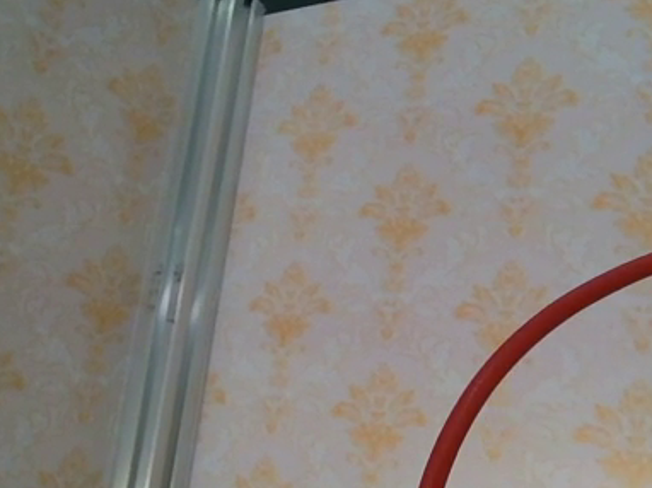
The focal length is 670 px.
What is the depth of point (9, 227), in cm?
35.2
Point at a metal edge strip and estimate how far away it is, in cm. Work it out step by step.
Location: (174, 335)
Edge pixels: (132, 349), (206, 363)
Size in pixels = √((206 − 132)² + (363 − 349)²) = 75 px
Real size ≈ 4.6 cm
Distance = focal length × real size / size in pixels = 670 × 4.6 / 75 = 41.1 cm
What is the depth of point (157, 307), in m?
0.43
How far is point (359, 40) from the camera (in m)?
0.45
